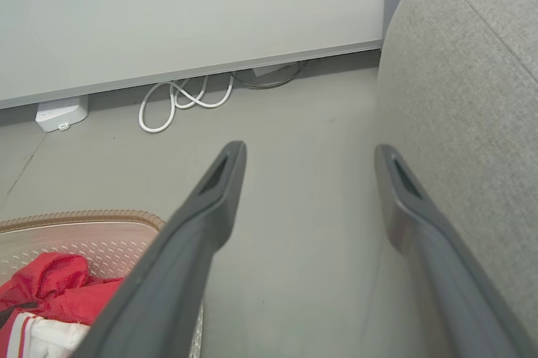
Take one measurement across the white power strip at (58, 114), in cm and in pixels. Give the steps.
Real size ~ 10.2 cm
Edge pixels: (35, 118), (87, 110)
Size in pixels = sqrt((87 - 35)**2 + (118 - 110)**2) = 53 px
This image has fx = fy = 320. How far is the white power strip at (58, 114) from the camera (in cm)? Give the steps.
Depth = focal length * real size / size in pixels = 320 * 10.2 / 53 = 61.6 cm
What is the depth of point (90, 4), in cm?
51.8
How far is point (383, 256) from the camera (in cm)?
43.8
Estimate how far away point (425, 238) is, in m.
0.070
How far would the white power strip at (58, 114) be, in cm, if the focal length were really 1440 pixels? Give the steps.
Depth = focal length * real size / size in pixels = 1440 * 10.2 / 53 = 277.1 cm
